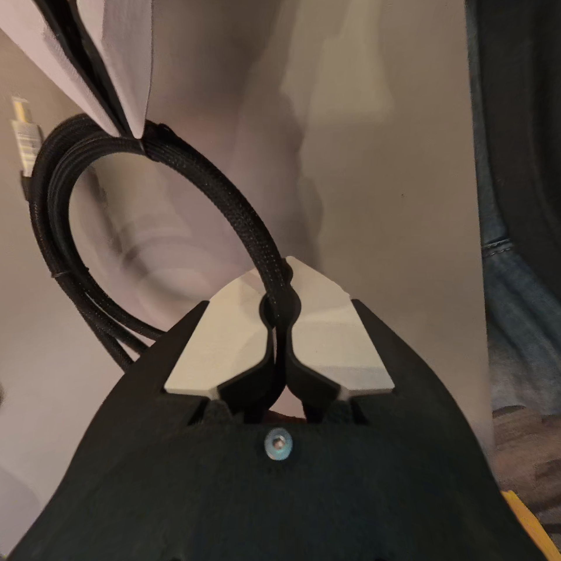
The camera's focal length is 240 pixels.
Estimate the distance between the camera and point (87,412). Reply in plain English.
Answer:
The distance between the lens and point (87,412) is 8.3 in.
How far is point (269,185) from where the picture was taken? Reply in plain English.
Answer:
The z-distance from the camera to point (269,185) is 6.2 in.
In terms of distance from the camera, does point (372,325) exceed point (370,113)?
Answer:
No.
For point (502,333) and point (95,395), which is farther from the camera? Reply in plain English.
Answer:
In this photo, of point (502,333) and point (95,395), the more distant one is point (502,333).
For this image, determine the depth of point (330,177). Reply in plain English.
Answer:
In camera coordinates, point (330,177) has a depth of 6.2 in.
